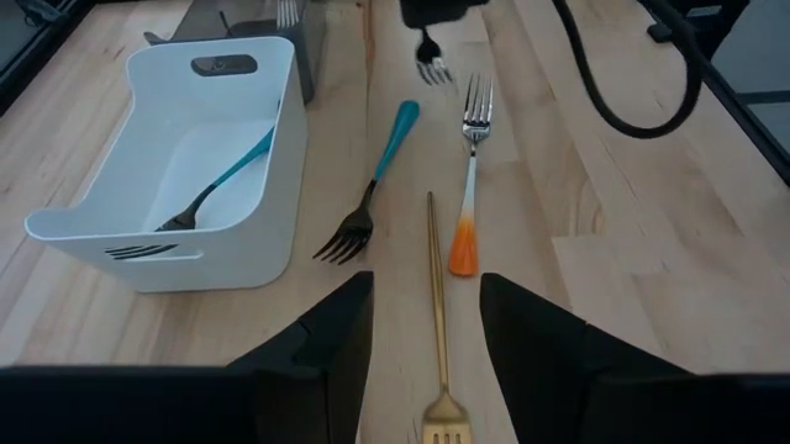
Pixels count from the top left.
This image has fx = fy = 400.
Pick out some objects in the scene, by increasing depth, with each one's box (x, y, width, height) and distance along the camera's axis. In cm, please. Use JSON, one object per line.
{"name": "teal and black fork", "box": [105, 126, 169, 134], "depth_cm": 29.1}
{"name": "teal and black fork", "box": [314, 101, 106, 164], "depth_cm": 30.4}
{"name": "white plastic basket", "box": [25, 37, 282, 255], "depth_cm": 37.1}
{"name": "silver fork", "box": [449, 75, 45, 201], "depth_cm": 38.6}

